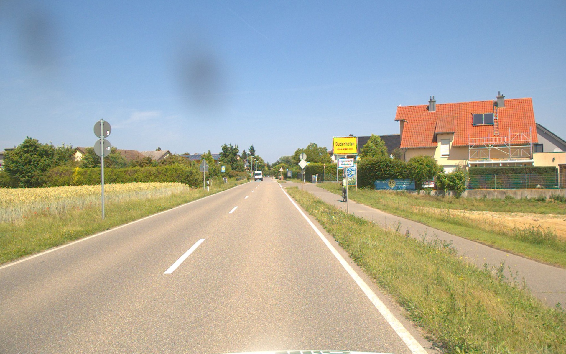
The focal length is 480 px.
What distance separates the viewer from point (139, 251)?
32.5ft

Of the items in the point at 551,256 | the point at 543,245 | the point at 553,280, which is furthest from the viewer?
the point at 543,245

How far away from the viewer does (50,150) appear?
65.8 m

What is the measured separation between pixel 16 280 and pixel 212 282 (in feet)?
10.4

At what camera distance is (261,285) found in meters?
6.78

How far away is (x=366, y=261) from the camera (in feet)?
27.6

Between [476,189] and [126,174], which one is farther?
[126,174]

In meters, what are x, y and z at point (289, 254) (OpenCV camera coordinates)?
(0.03, 1.52, 9.53)

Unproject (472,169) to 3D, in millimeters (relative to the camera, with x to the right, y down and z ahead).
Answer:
(17278, -424, 44410)

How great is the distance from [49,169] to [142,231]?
5770cm

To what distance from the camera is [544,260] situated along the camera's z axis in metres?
11.0

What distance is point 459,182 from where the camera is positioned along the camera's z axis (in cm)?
4404

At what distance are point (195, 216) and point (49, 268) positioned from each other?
10224 mm

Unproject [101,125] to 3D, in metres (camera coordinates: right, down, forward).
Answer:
(-6.39, -1.59, 16.35)

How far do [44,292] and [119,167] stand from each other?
58.3 meters

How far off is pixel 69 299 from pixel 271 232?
7393 mm

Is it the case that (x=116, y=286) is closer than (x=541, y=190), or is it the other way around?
(x=116, y=286)

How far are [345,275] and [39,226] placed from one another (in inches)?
436

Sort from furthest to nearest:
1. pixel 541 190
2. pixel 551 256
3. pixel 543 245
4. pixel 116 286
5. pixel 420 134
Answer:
pixel 420 134 → pixel 541 190 → pixel 543 245 → pixel 551 256 → pixel 116 286

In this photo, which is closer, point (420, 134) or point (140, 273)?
point (140, 273)

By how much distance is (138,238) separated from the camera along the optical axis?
12.2m

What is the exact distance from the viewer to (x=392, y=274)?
23.4 feet

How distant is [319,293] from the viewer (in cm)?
648
